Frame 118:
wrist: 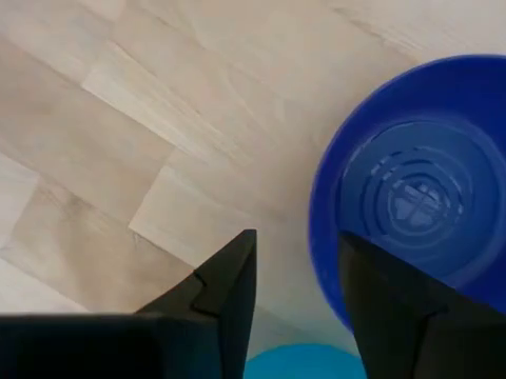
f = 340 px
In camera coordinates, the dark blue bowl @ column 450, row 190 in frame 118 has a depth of 0.156 m.
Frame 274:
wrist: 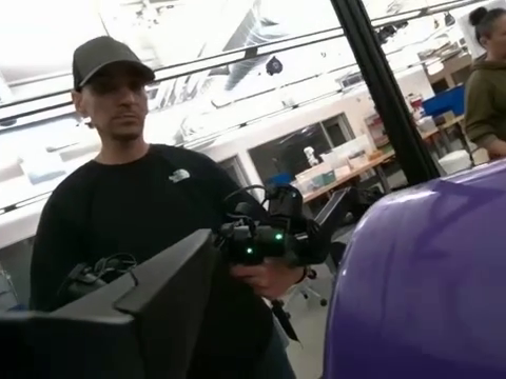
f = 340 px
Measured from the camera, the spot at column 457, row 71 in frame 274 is 4.634 m away.
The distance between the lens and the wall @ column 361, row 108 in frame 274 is 4.825 m.
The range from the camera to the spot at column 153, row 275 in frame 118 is 0.172 m.
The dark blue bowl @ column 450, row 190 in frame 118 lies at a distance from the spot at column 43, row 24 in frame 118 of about 0.204 m.
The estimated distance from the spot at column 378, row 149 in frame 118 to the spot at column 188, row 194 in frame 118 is 0.091 m.
